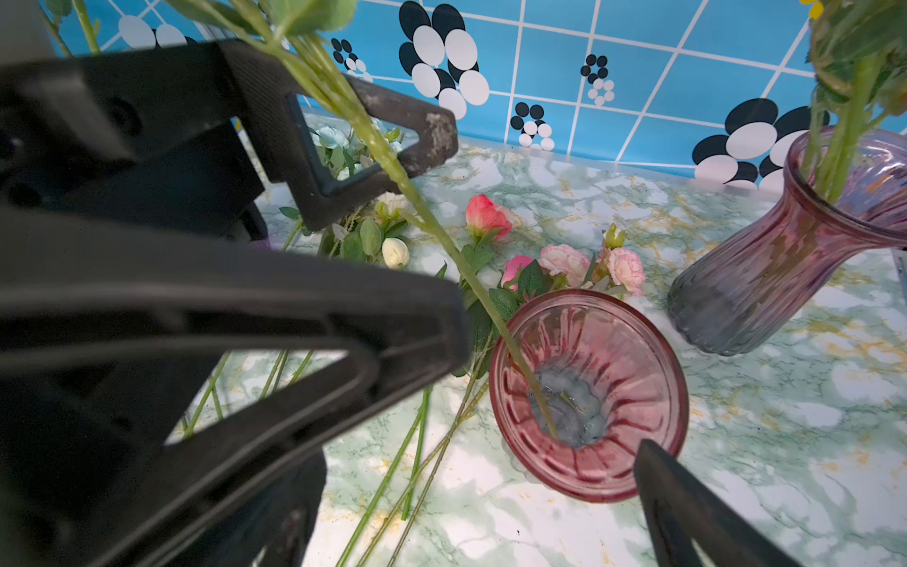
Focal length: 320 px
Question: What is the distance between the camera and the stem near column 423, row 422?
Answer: 35.8 cm.

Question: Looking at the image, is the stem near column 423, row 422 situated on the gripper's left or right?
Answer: Going by the photo, left.

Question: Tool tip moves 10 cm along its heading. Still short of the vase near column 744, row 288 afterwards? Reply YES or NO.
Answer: YES

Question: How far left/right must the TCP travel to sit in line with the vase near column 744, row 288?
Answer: Maybe 25.3 cm to the right.

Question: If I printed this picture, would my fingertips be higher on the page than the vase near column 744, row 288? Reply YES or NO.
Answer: NO.

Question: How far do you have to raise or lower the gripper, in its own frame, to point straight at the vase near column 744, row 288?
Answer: It's 5.3 cm down.

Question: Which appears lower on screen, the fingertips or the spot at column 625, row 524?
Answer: The spot at column 625, row 524 is lower in the 2D image.

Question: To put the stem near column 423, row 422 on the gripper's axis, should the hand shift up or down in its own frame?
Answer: Shift down.

